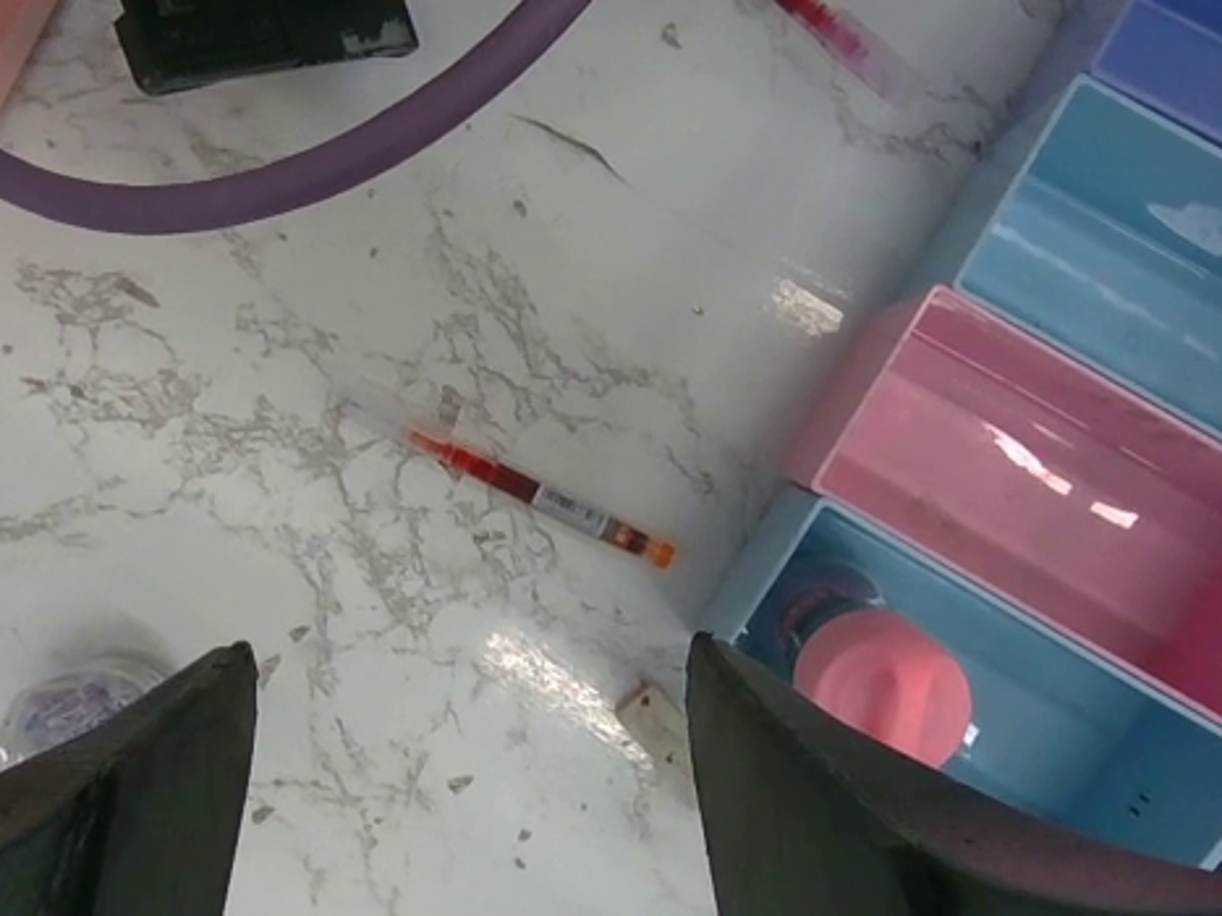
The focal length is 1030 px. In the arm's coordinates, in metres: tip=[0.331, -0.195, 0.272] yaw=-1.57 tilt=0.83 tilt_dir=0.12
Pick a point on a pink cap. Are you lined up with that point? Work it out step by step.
Pink cap: at (872, 671)
Where the gripper would land if lowered vertically: (561, 548)
Offset right in the picture ~ 0.089 m
Offset up in the picture ~ -0.024 m
Picture right, in the arm's axes = (cos(yaw), sin(yaw)) = (cos(-1.57), sin(-1.57)) = (0.001, -1.000)
Picture up, in the arm's axes = (-sin(yaw), cos(yaw)) = (1.000, 0.001)
Move = offset right * picture right + offset up * picture up = 0.089 * (0.001, -1.000) + (-0.024) * (1.000, 0.001) = (-0.024, -0.089) m
Goal = tip + move = (0.331, -0.195) + (-0.024, -0.089) = (0.307, -0.284) m
Distance to move = sqrt((-0.024)**2 + (-0.089)**2) = 0.092 m
Lined up (within 0.02 m)? 0.092 >= 0.02, so no
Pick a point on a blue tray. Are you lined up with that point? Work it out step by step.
Blue tray: at (1076, 744)
Where the gripper would land if lowered vertically: (561, 548)
Offset right in the picture ~ 0.197 m
Offset up in the picture ~ -0.075 m
Picture right, in the arm's axes = (cos(yaw), sin(yaw)) = (cos(-1.57), sin(-1.57)) = (0.001, -1.000)
Picture up, in the arm's axes = (-sin(yaw), cos(yaw)) = (1.000, 0.001)
Move = offset right * picture right + offset up * picture up = 0.197 * (0.001, -1.000) + (-0.075) * (1.000, 0.001) = (-0.075, -0.197) m
Goal = tip + move = (0.331, -0.195) + (-0.075, -0.197) = (0.256, -0.392) m
Distance to move = sqrt((-0.075)**2 + (-0.197)**2) = 0.211 m
Lined up (within 0.02 m)? 0.211 >= 0.02, so no
